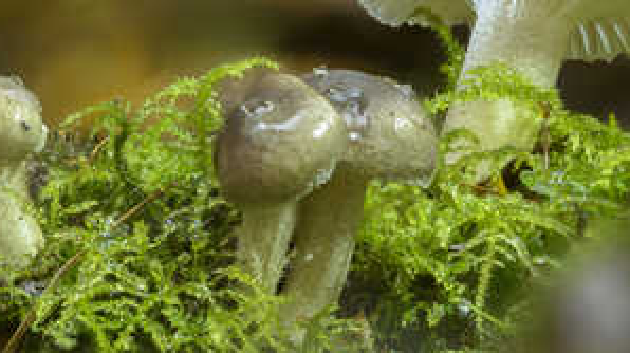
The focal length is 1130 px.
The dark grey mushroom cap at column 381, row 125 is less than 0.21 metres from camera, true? yes
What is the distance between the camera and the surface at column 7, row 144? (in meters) approx. 0.122 metres
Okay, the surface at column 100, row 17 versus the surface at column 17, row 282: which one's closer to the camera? the surface at column 17, row 282
